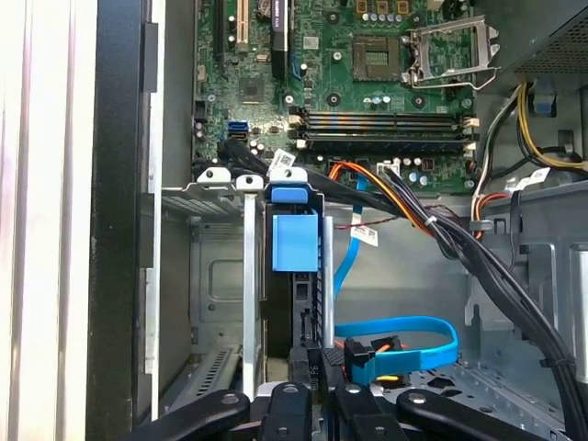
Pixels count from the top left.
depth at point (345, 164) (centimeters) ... 28
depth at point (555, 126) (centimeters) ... 33
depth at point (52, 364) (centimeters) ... 31
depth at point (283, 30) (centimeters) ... 25
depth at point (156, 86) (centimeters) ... 16
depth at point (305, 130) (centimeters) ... 31
